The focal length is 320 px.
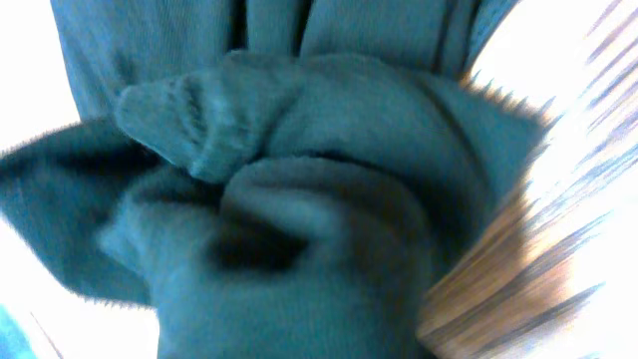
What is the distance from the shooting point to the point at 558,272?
7.8 centimetres

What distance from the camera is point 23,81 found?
0.202 meters
